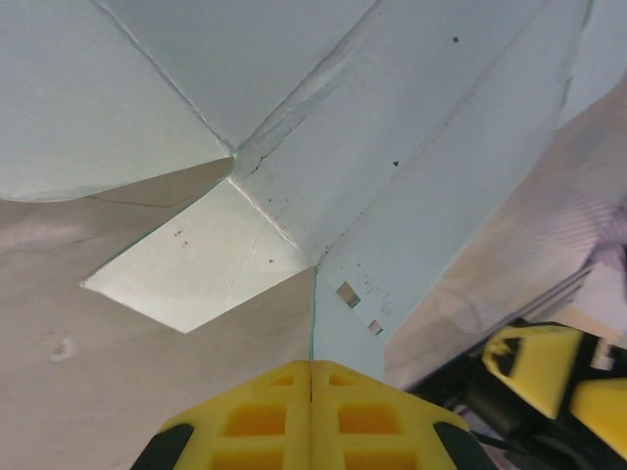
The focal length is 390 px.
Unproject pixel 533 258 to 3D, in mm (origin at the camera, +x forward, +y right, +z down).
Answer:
(368, 217, 22)

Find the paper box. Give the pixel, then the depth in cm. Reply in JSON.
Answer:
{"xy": [392, 196], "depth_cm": 17.6}

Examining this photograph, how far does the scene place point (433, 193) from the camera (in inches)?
7.70

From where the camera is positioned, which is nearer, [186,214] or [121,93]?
[121,93]

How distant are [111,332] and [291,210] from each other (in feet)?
0.239

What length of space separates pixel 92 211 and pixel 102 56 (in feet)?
0.128

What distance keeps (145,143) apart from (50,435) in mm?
105

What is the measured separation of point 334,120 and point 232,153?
0.129 feet

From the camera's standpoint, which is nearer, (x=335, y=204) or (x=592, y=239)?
(x=335, y=204)

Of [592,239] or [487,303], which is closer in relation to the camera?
[487,303]

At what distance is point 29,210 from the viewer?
92mm

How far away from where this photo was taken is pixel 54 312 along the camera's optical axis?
0.357 feet

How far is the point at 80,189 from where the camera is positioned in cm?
9.7

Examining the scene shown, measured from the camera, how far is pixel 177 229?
0.393ft

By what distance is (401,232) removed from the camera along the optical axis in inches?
7.64

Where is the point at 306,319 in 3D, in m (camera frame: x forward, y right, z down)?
(0.187, -0.001, 0.040)

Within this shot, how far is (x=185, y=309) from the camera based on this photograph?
138mm

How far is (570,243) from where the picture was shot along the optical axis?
0.428 metres
